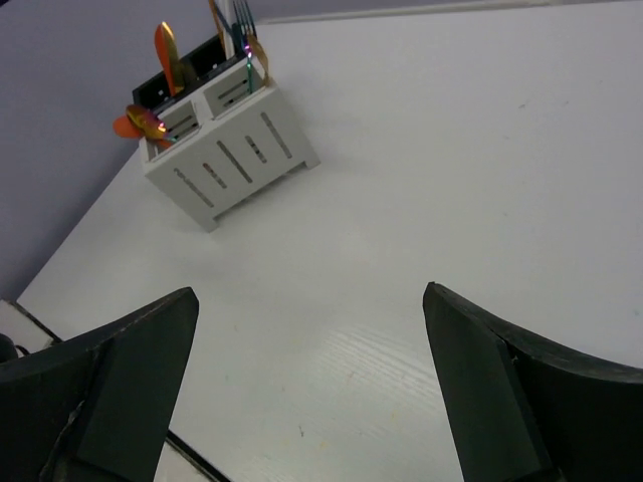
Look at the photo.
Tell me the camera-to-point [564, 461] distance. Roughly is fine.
I'd estimate 7 cm.
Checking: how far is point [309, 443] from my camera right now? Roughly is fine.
I'd say 36 cm.
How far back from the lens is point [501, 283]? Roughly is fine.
Looks like 37 cm.
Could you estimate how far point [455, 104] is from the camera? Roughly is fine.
About 51 cm from the camera.
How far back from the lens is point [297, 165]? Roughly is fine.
About 55 cm from the camera.
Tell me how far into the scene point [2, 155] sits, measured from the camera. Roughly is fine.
It's 62 cm away.
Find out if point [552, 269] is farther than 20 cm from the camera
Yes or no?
yes
